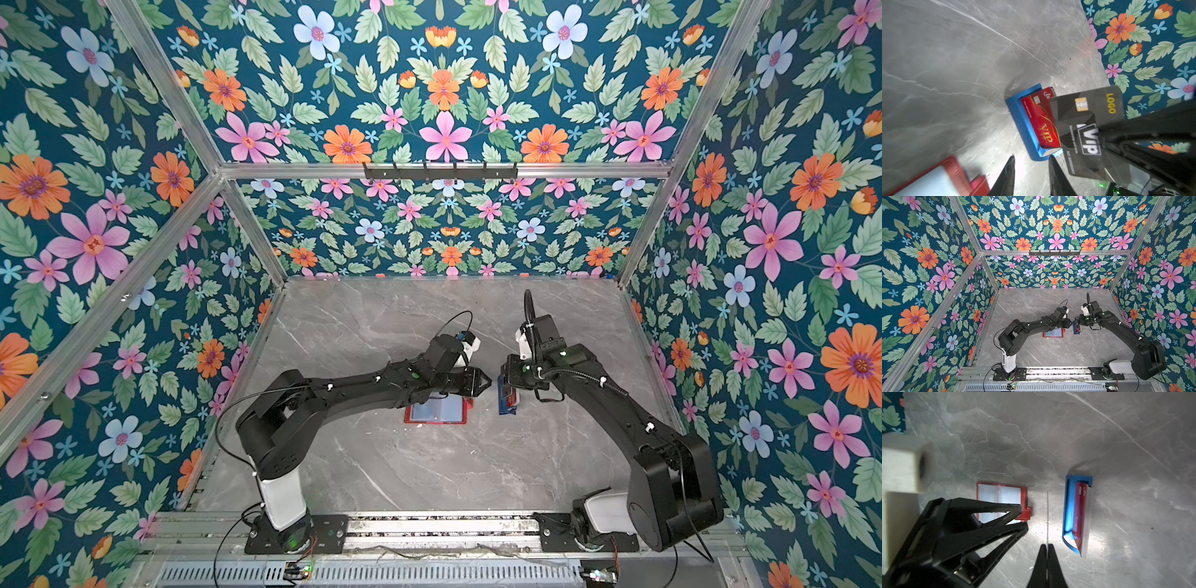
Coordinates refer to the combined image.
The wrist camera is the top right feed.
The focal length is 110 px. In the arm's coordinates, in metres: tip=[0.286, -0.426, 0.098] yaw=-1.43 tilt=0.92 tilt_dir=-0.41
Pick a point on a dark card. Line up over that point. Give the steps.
Dark card: at (1086, 115)
Going straight down, the gripper lands at: (1003, 148)
Offset right in the image ≈ 0.029 m
Offset up in the image ≈ 0.034 m
Image right, in the arm's axes = (cos(yaw), sin(yaw)) = (cos(-1.43), sin(-1.43)) = (0.140, -0.990)
Image up, in the arm's axes = (-sin(yaw), cos(yaw)) = (0.990, 0.140)
Move = offset right * image right + offset up * image up = 0.029 * (0.140, -0.990) + 0.034 * (0.990, 0.140) = (0.038, -0.024) m
New position = tip + move = (0.286, -0.426) + (0.038, -0.024) = (0.324, -0.450) m
Length of the move = sqrt(0.038^2 + (-0.024)^2) = 0.045 m
Already lined up (within 0.02 m)? 0.045 >= 0.02, so no
